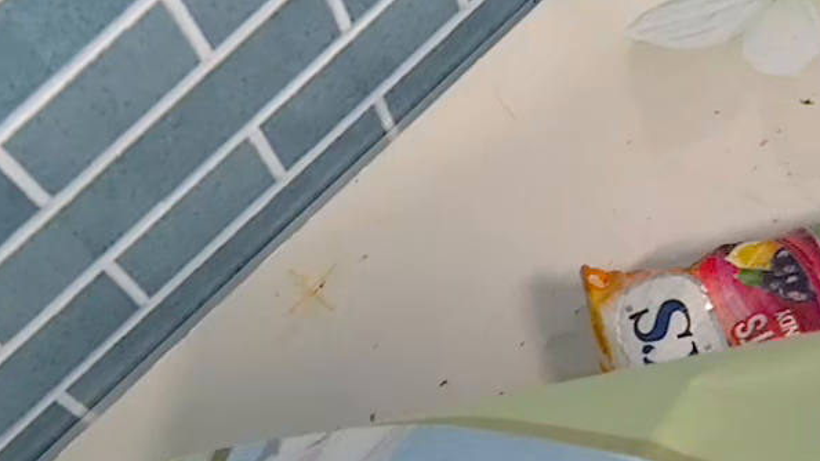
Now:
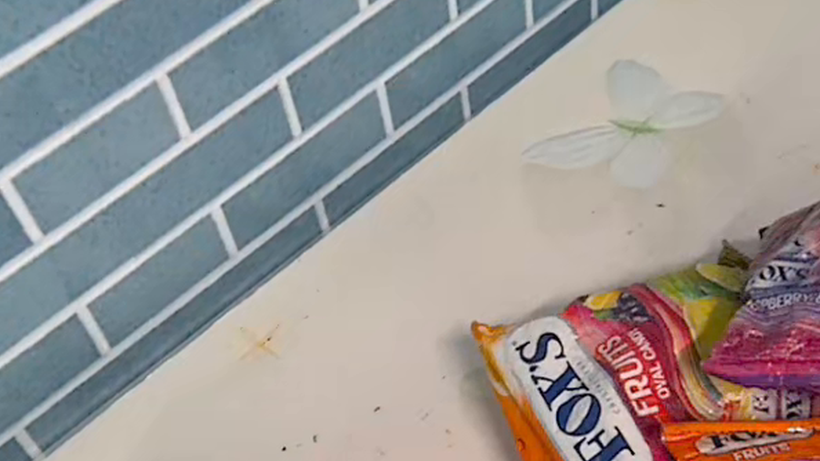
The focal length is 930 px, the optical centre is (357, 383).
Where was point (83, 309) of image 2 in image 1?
[111, 265]
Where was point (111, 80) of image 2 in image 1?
[104, 9]
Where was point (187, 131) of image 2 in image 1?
[207, 50]
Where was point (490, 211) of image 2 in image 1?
[585, 112]
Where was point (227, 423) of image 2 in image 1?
[277, 392]
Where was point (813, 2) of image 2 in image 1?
out of view
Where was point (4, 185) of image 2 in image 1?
out of view
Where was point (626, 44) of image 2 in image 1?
out of view
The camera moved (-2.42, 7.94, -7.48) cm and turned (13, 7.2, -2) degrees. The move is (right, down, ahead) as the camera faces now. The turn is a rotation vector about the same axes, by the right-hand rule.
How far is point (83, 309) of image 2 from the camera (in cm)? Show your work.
Same point in image 1: (111, 265)
Lens distortion: small
With the camera's turn undone = (111, 265) rotated by (-13, -7.2, 2) degrees = (-17, 466)
Disparity in y = 466 - 309 = 157 px
Pixels from centre = 466 - 383 = 83 px
Depth = (focal length × move down - pixels from centre × move ahead) / disparity = (930 × 7.94 - 83 × (-7.48)) / 157 = (7384.2 - (-620.84)) / 157 = 8005.04 / 157 = 51.0 cm
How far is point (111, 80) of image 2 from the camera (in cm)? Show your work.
Same point in image 1: (104, 9)
Lens distortion: small, but non-square pixels can throw off triangulation
Depth by eye ≈ 45.0 cm
